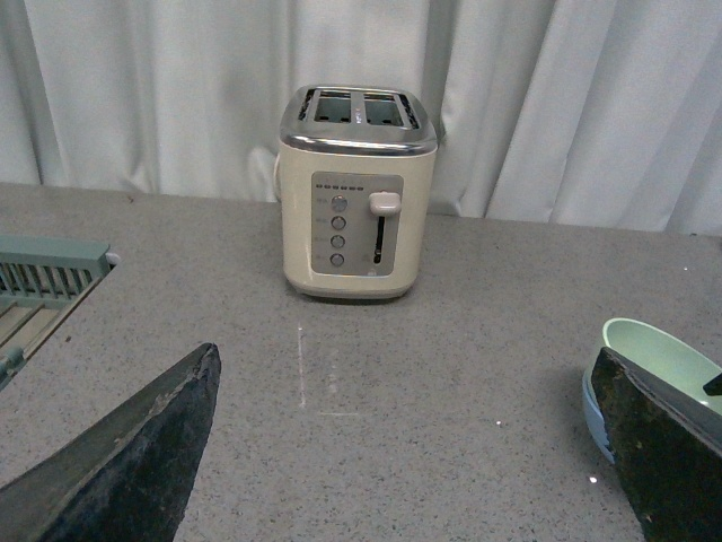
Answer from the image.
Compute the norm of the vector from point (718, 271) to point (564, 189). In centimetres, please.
Estimated: 23.6 centimetres.
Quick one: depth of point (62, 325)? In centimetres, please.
45.1 centimetres, roughly.
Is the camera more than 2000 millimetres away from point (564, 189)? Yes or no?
no
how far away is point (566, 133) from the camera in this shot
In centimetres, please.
It's roughly 62.4 centimetres from the lens.
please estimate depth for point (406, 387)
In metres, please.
Estimated at 0.406 metres.
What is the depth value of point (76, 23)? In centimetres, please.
58.2 centimetres from the camera.
